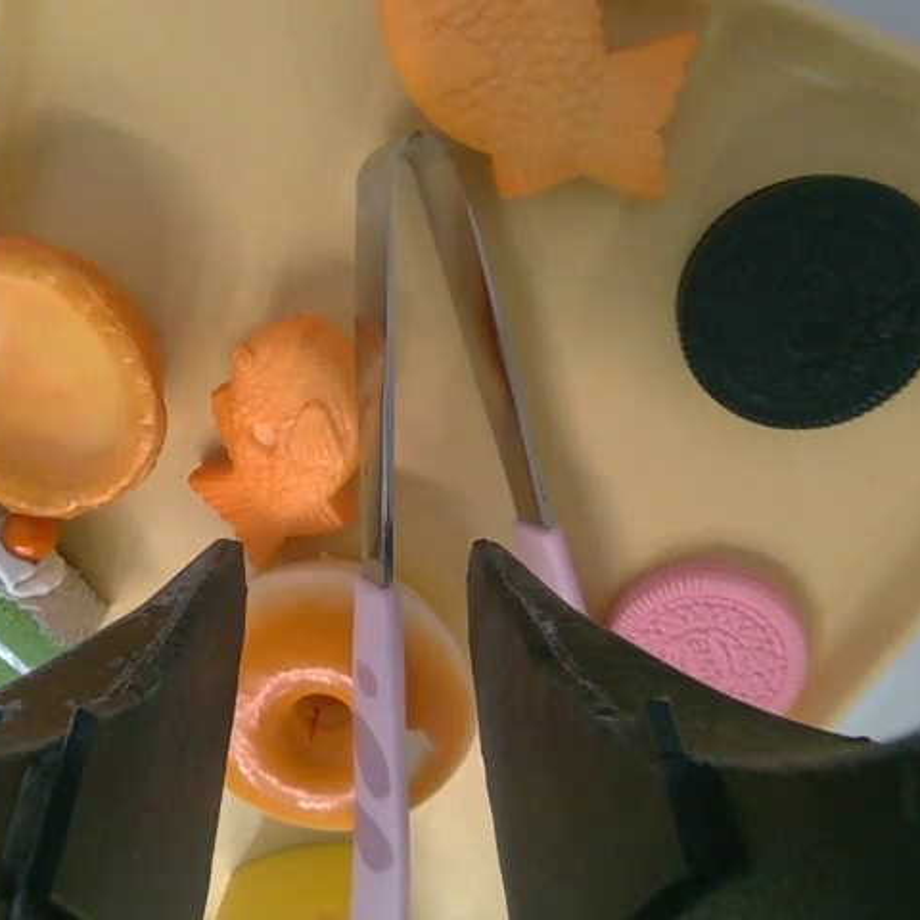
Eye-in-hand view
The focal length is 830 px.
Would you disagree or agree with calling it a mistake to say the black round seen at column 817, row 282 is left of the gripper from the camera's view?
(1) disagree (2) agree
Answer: (2) agree
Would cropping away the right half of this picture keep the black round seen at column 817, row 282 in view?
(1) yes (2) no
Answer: (2) no
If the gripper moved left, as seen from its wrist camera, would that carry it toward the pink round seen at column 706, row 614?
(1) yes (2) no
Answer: (2) no
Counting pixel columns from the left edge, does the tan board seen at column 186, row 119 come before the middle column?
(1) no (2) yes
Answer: (2) yes
